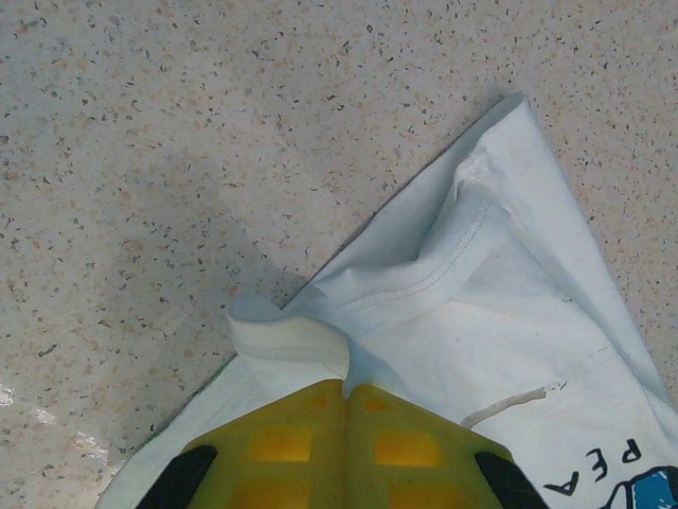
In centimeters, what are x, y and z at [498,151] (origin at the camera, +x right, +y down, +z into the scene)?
(8.7, -5.6, 22.3)

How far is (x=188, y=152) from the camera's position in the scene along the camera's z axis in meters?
0.181

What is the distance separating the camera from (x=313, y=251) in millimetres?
209

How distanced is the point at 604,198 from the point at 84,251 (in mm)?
307

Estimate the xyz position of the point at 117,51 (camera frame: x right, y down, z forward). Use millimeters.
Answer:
(-90, -82, 166)

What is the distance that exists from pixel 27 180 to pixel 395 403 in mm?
169

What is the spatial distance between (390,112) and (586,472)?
28.7 centimetres

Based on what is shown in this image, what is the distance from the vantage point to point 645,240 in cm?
29.7

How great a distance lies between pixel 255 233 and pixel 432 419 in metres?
0.142

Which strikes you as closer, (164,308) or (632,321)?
(164,308)

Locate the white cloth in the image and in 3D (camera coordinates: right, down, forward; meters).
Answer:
(478, 309), at (0.078, 0.031, 0.231)

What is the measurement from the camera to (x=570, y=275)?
0.262 m

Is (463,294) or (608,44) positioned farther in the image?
(608,44)

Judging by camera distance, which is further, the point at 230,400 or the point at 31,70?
the point at 230,400

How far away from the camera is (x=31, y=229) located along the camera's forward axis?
0.165 meters

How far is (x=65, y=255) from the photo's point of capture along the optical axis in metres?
0.170

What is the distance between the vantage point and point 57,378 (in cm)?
17.7

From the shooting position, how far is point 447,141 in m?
0.226
